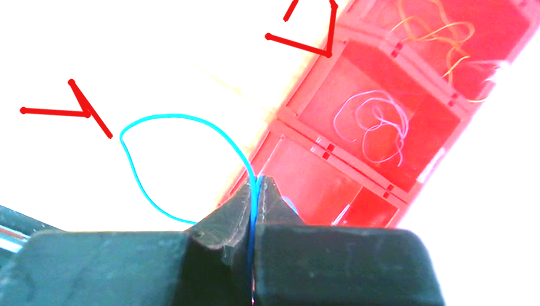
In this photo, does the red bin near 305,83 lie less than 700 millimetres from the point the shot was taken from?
Yes
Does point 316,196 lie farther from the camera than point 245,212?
Yes
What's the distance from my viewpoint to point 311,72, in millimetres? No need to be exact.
Approximately 307 millimetres
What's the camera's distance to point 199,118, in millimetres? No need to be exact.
Approximately 328 millimetres
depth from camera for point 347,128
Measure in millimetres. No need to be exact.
Approximately 362 millimetres
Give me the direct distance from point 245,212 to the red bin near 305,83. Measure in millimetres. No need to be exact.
Approximately 241 millimetres
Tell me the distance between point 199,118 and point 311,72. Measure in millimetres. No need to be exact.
Approximately 142 millimetres
